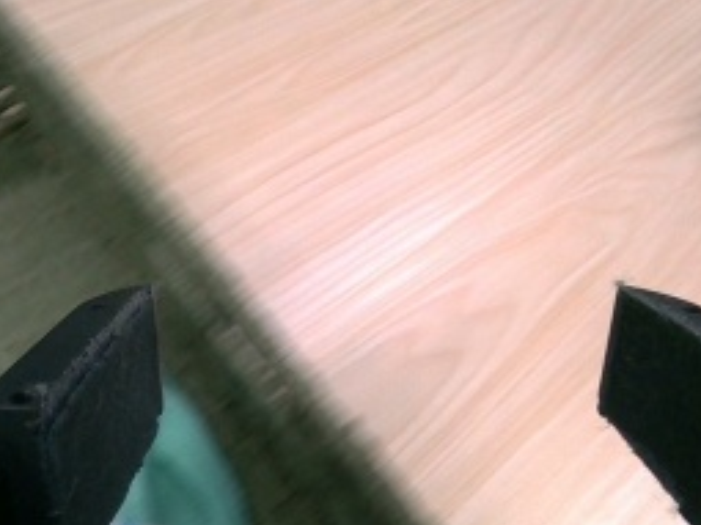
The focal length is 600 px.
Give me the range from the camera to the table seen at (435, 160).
341 mm
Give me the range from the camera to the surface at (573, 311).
299 mm
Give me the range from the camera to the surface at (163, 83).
349 mm
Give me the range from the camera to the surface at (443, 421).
262 mm
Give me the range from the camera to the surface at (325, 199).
318 mm
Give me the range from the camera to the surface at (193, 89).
350 mm
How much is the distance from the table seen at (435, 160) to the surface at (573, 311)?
111 mm
